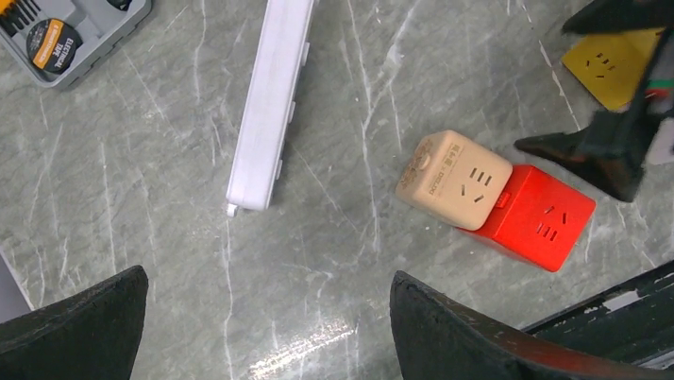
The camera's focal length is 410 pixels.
1. Toward which side of the frame must the red cube adapter @ 537,219 be moved to get to the white plastic power strip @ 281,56? Say left or right.
left
2. Across the image, toward the beige cube adapter @ 457,174, which way does the white plastic power strip need to go? Left or right?
right
3. Image-space vertical direction needed to move the beige cube adapter @ 457,174 onto the white plastic power strip: up or down?
up
4. Is the width of the red cube adapter @ 537,219 larger than 0.1 m? Reply YES or NO.
NO
5. Moving the red cube adapter @ 537,219 toward the white plastic power strip: up or down, as seen in the picture?
up
